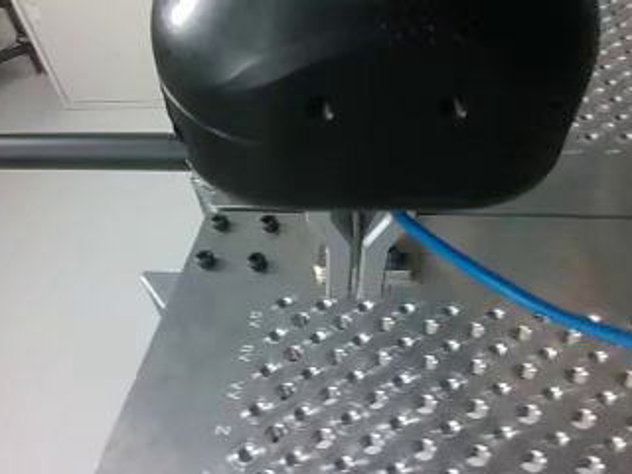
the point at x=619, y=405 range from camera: 237 millimeters
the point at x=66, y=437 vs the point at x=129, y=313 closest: the point at x=66, y=437
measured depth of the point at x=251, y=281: 315 millimeters
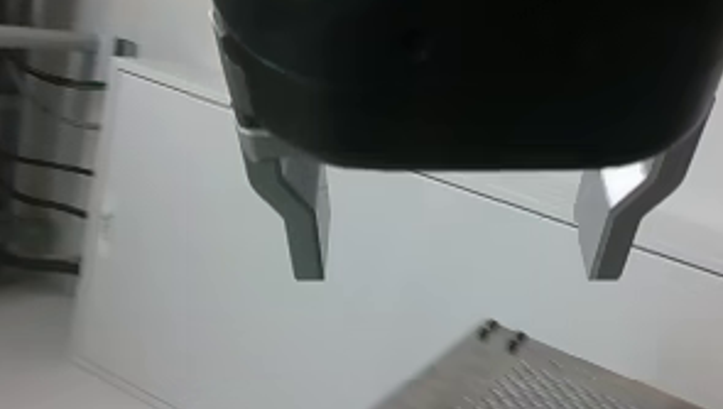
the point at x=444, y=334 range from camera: 1279 millimeters
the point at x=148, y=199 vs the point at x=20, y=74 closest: the point at x=148, y=199
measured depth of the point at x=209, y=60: 1754 millimeters
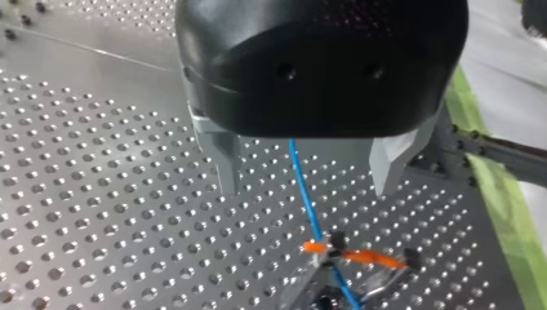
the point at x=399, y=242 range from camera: 350 millimeters
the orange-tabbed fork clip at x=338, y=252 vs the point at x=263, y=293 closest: the orange-tabbed fork clip at x=338, y=252
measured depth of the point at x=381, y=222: 358 millimeters
